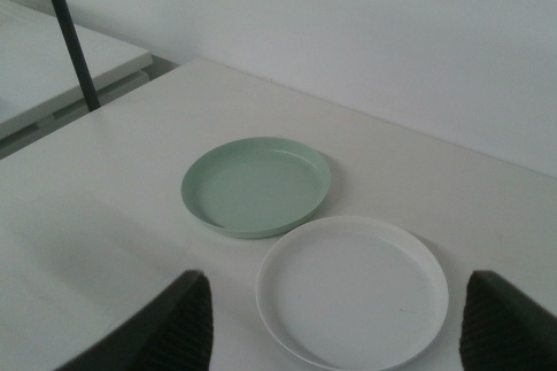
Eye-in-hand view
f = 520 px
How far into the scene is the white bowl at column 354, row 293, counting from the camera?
20.4 inches
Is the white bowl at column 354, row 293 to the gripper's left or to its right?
Right
